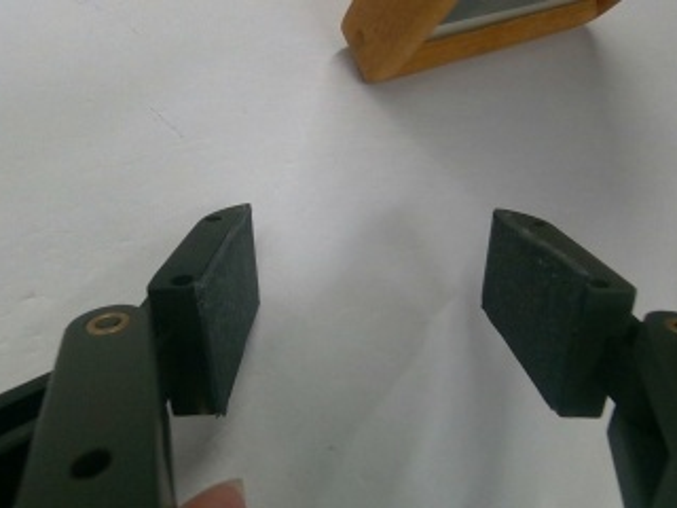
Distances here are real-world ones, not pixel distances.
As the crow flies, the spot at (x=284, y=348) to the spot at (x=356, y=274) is 2.7 centimeters.
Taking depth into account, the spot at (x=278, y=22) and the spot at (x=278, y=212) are 7.0 centimeters apart.
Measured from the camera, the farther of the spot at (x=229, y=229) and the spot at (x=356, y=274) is the spot at (x=356, y=274).
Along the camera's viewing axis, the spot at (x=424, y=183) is 13.5 centimeters out.
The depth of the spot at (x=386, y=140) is 13.8 centimeters.
